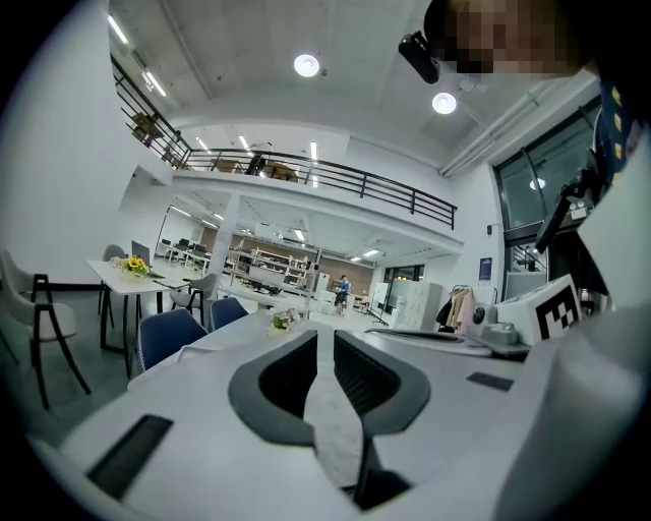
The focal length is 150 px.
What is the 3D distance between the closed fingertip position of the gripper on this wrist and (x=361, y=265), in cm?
653.4

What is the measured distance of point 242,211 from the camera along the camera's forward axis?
14.389 feet

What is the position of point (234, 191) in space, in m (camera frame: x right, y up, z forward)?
(-1.994, 1.446, 2.944)

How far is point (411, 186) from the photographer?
11.289 feet

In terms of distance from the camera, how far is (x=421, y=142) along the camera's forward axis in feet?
10.878

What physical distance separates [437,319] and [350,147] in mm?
4690

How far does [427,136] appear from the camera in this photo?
325.3 centimetres

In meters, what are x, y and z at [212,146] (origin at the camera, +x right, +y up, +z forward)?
(-4.338, 4.284, 4.316)

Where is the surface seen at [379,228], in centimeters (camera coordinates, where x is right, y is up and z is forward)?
(116.0, 61.7, 312.7)

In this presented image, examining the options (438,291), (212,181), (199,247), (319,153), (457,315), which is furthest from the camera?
(199,247)

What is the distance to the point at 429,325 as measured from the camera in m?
3.299

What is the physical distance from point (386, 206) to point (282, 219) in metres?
3.194

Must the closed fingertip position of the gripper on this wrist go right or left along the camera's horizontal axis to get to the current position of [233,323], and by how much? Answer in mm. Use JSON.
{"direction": "left", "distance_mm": 554}

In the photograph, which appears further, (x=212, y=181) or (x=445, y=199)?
(x=445, y=199)

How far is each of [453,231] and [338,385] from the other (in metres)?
4.209

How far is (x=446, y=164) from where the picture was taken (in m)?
3.402

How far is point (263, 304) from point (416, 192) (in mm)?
4545

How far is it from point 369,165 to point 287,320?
159.61 inches

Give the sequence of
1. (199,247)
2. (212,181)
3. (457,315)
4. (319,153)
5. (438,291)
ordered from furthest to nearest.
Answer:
(199,247), (319,153), (438,291), (212,181), (457,315)

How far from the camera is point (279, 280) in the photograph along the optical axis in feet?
9.670

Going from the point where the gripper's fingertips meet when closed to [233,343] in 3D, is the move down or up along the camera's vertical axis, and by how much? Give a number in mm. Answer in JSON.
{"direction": "down", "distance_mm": 342}

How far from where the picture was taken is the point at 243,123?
329.7 centimetres

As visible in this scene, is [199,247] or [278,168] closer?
[278,168]

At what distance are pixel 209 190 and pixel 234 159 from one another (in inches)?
44.65

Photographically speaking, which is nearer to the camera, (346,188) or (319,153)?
(346,188)

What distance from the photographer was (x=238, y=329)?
0.743m

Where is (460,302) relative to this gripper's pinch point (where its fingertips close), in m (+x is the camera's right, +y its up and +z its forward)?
(2.546, -0.806, 2.185)
